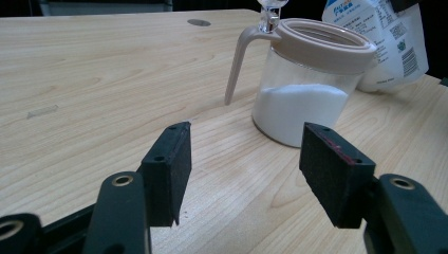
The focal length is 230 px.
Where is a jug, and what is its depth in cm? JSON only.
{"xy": [321, 55], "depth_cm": 15.5}
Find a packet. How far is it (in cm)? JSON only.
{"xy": [392, 29], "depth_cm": 28.1}
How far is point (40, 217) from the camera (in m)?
0.126
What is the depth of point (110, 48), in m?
0.314
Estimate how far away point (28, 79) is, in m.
0.227
